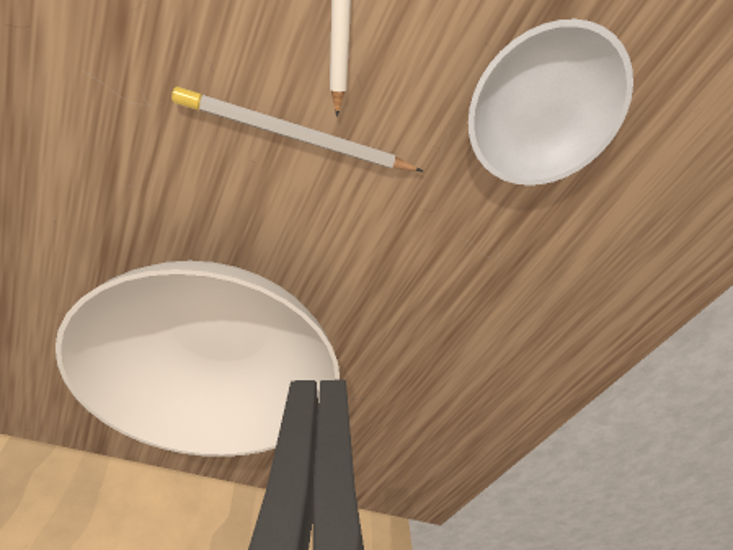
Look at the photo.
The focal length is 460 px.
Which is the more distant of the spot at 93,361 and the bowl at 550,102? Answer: The more distant is the spot at 93,361.
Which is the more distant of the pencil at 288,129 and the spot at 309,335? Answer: The more distant is the spot at 309,335.
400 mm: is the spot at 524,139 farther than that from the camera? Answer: No
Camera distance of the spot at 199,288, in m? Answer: About 0.302 m from the camera.
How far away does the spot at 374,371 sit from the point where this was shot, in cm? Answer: 36.6 cm or so.
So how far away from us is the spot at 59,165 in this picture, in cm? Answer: It's 25.2 cm away.
